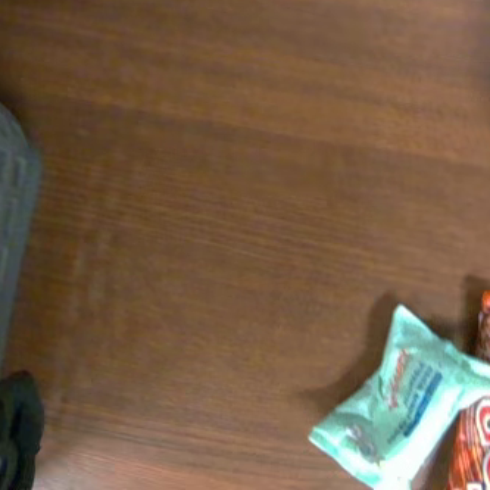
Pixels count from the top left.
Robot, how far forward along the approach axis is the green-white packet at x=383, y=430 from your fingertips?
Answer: 0.175 meters
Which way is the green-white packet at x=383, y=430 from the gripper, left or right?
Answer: right
